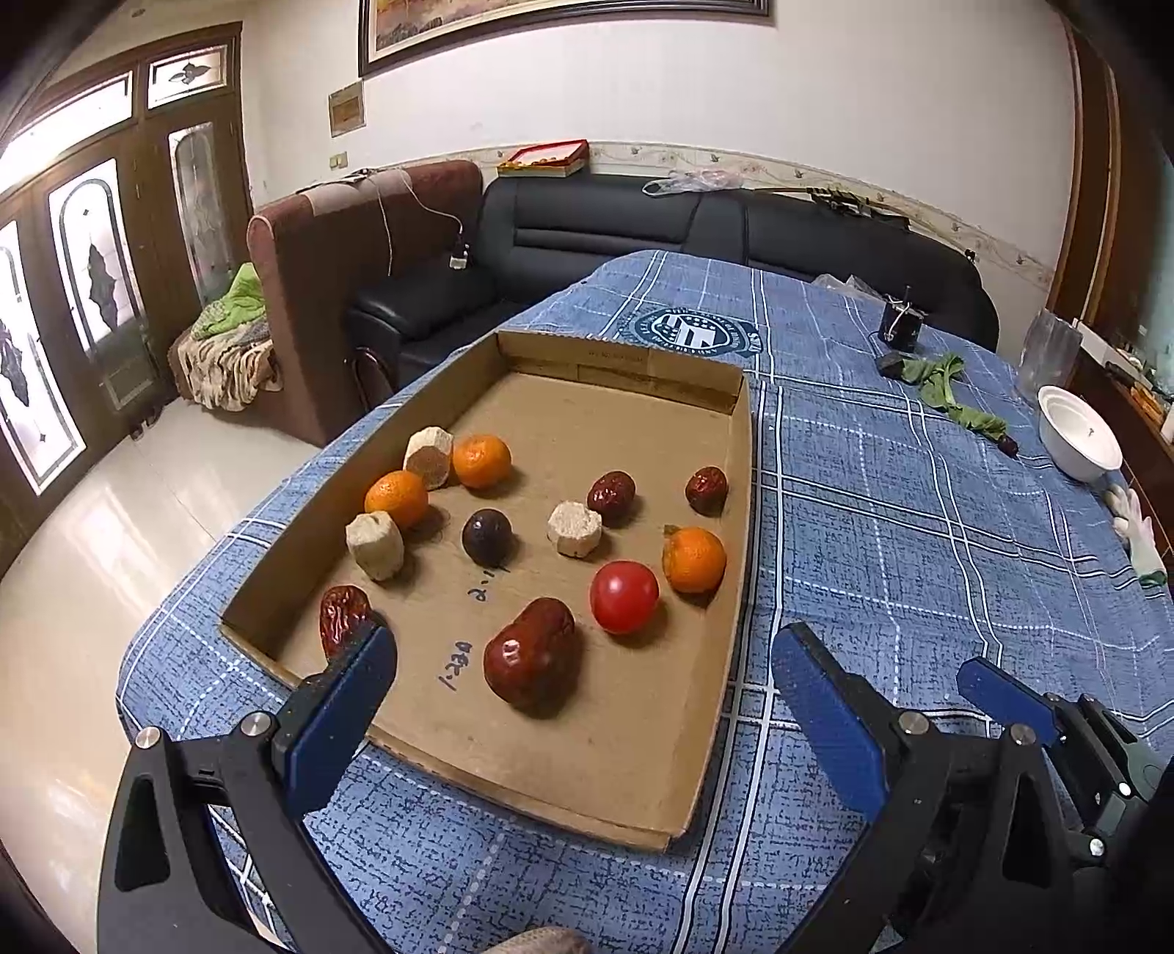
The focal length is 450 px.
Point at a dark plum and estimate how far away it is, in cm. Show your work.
Pixel: (486, 536)
Edge pixels: (474, 562), (503, 513)
Span in pixels = √((503 - 474)² + (562 - 513)²) = 57 px
Actual span ≈ 2.8 cm
Depth = focal length · actual span / span in pixels = 450 · 2.8 / 57 = 22.1 cm
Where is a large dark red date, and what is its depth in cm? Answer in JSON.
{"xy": [530, 652], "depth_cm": 15.9}
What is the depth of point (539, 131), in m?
1.35
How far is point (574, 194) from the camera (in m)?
1.28
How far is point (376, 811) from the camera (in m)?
0.12
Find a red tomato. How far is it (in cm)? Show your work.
Pixel: (623, 596)
Edge pixels: (624, 560), (624, 637)
Span in pixels = 637 - 560 = 77 px
Actual span ≈ 3.3 cm
Depth = focal length · actual span / span in pixels = 450 · 3.3 / 77 = 19.3 cm
